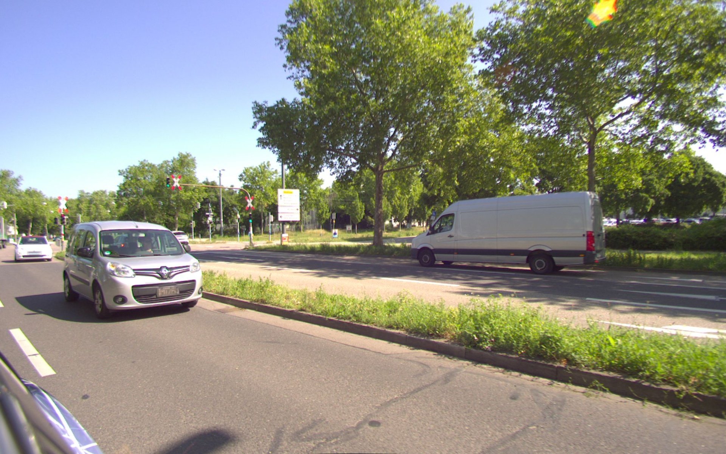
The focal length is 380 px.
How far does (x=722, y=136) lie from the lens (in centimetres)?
1362

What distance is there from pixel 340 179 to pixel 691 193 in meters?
41.3

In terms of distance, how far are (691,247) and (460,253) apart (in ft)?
49.6

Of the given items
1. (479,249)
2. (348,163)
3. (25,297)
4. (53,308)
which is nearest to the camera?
(53,308)

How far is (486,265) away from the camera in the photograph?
1343 cm

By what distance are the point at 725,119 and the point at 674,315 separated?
40.8 feet

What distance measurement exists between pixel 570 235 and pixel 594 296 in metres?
3.33

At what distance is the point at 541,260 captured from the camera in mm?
12163

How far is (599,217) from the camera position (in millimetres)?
11198

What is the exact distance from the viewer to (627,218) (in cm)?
1076

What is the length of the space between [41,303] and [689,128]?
22222 millimetres

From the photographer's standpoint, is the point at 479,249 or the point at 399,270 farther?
the point at 399,270

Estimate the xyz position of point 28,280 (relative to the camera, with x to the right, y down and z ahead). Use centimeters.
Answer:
(-1190, 192, 1365)

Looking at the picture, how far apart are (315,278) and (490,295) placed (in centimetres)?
607

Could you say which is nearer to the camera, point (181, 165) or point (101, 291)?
point (101, 291)

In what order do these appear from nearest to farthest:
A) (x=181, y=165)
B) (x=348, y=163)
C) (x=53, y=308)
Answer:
(x=53, y=308) → (x=348, y=163) → (x=181, y=165)

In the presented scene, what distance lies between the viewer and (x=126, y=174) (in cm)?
7014

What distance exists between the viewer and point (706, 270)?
483 inches

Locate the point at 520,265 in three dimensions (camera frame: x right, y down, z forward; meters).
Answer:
(5.46, 1.31, 12.65)

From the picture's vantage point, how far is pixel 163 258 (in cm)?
824

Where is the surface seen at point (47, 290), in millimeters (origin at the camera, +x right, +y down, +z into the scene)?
(-9024, 1838, 11003)

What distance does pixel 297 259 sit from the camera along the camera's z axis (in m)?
23.3

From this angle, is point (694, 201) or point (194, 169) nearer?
point (694, 201)
